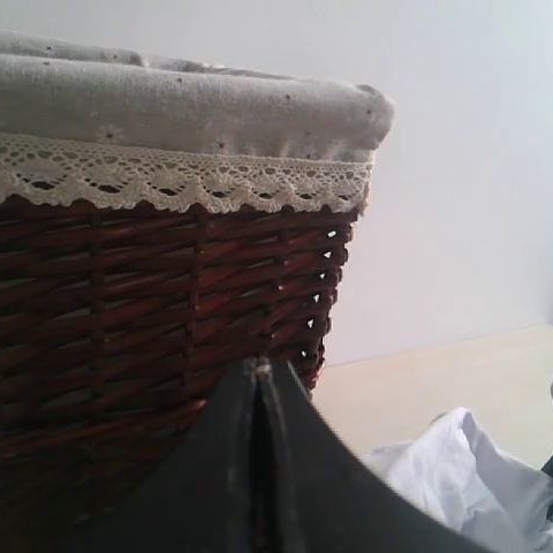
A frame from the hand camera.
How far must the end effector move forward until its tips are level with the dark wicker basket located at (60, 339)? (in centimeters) 10.6 centimeters ahead.
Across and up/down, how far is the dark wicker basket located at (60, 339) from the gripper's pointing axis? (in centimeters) It's 7.9 centimeters to the left and 4.4 centimeters down in the gripper's frame.
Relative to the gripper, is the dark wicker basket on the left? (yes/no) yes
